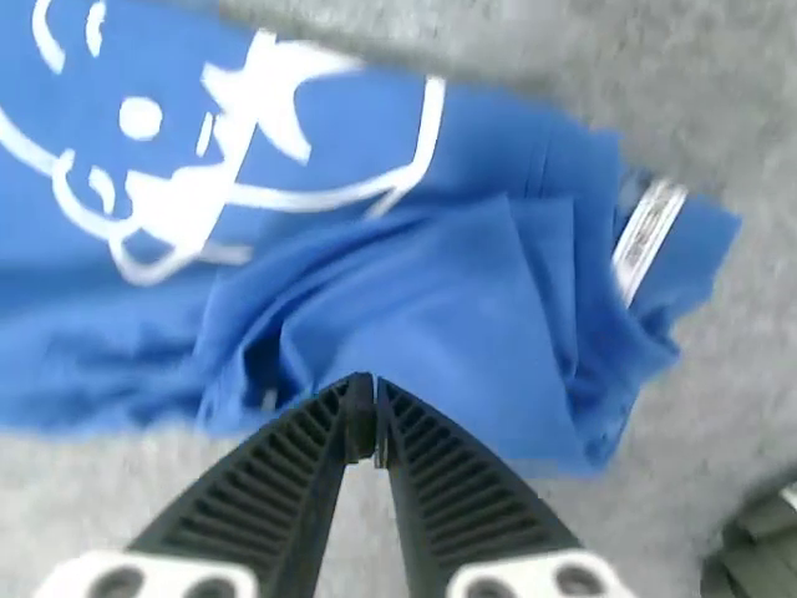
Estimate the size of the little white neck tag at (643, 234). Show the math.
Actual size ≈ 3.5 cm
Opposite edges: (617, 285), (671, 182)
Apparent size = √((671 − 617)² + (285 − 182)²) = 116 px
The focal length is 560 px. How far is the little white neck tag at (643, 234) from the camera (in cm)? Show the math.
Depth = focal length × actual size ÷ apparent size = 560 × 3.5 ÷ 116 = 16.9 cm
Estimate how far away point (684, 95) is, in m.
0.164
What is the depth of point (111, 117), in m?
0.168
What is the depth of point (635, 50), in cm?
16.1
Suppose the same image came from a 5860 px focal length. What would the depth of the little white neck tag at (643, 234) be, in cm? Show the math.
Depth = focal length × actual size ÷ apparent size = 5860 × 3.5 ÷ 116 = 176.8 cm
